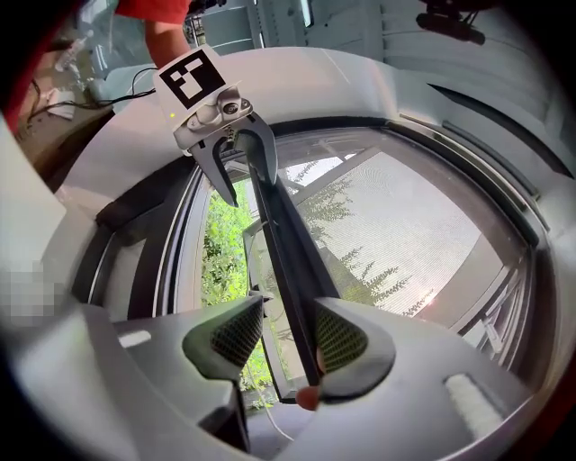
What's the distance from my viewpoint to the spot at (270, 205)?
Depth: 0.148 m.
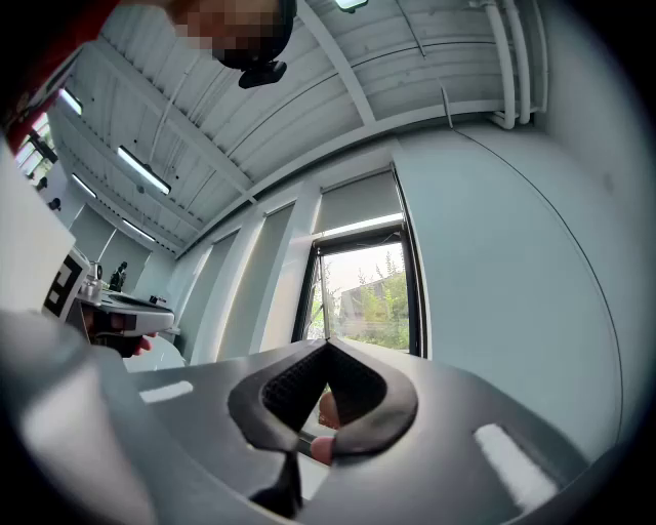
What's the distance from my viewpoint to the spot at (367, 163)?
Depth: 1.238 m.
